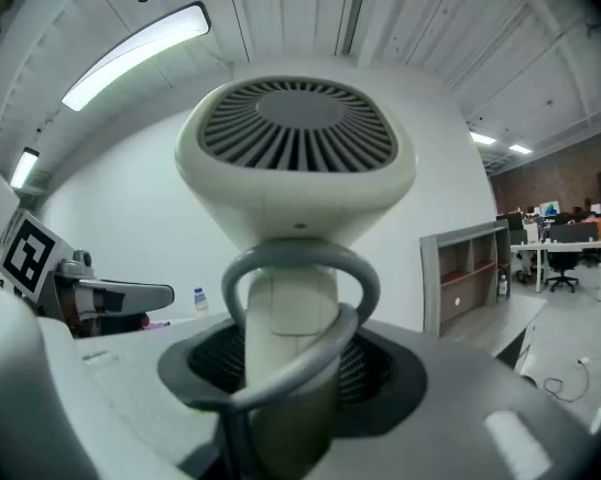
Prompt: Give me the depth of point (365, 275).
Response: approximately 7.2 centimetres

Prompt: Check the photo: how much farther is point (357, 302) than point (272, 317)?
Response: approximately 82.5 centimetres

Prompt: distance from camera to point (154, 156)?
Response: approximately 89.5 centimetres

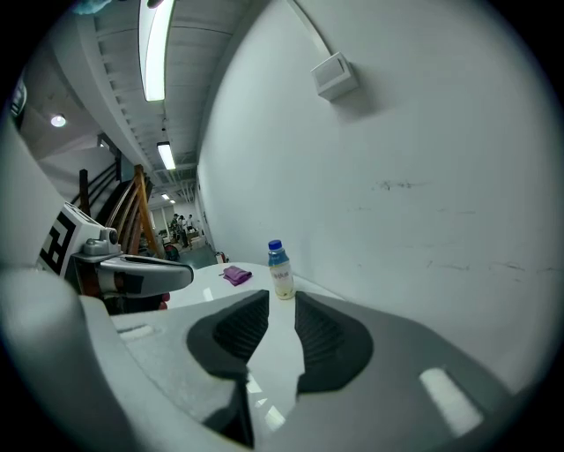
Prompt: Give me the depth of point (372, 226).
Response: approximately 27.2 centimetres

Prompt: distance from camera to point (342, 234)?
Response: approximately 34.1 centimetres

